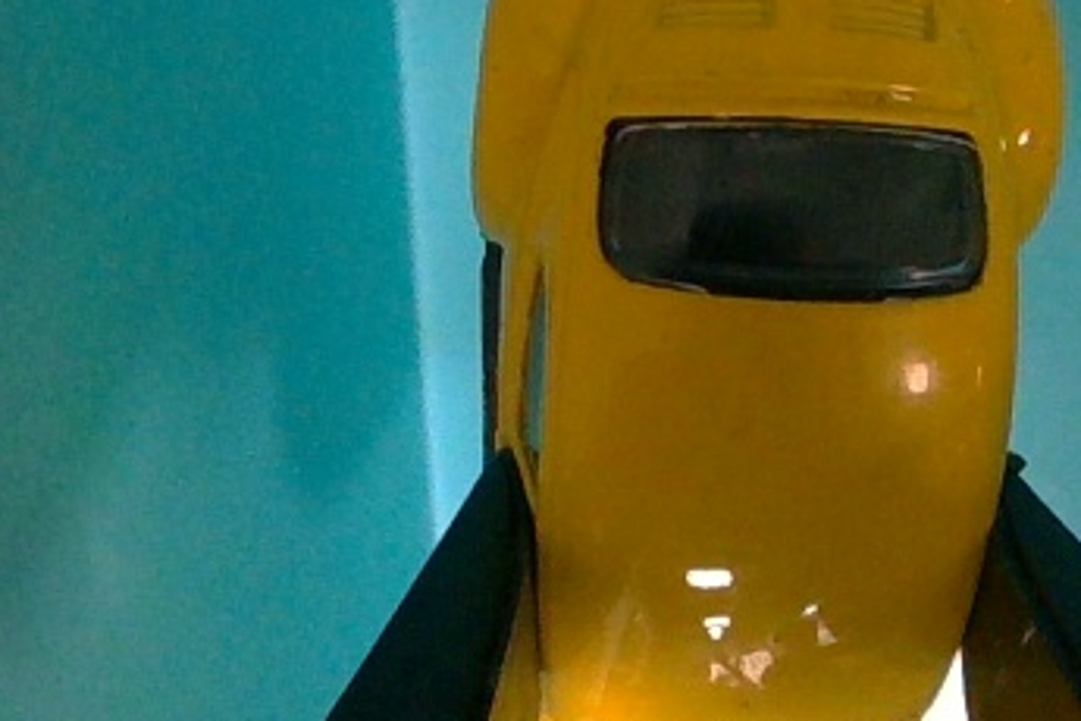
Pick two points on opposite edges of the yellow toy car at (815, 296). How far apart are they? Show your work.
True size ≈ 3.8 cm
Edge pixels: (491, 317), (1017, 284)
Size in the image = √((1017 − 491)² + (317 − 284)²) = 527 px
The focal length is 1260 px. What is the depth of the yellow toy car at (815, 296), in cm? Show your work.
Distance from the camera = focal length × true size ÷ size in the image = 1260 × 3.8 ÷ 527 = 9.1 cm
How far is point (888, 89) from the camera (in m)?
0.084
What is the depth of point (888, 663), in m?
0.087
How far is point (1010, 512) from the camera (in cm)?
8.8
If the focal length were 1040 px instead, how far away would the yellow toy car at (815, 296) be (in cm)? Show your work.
Distance from the camera = focal length × true size ÷ size in the image = 1040 × 3.8 ÷ 527 = 7.5 cm
